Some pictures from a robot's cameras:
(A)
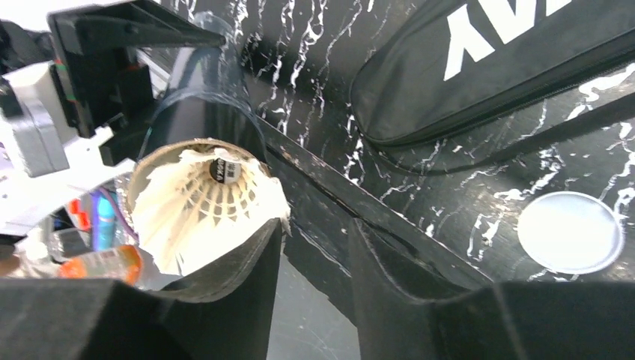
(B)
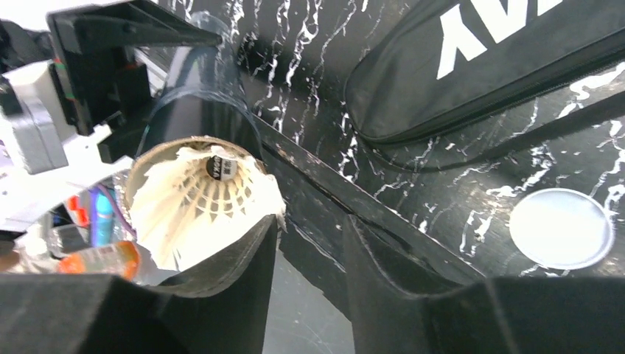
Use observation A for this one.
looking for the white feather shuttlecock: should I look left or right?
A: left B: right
A
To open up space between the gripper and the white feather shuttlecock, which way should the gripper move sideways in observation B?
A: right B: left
A
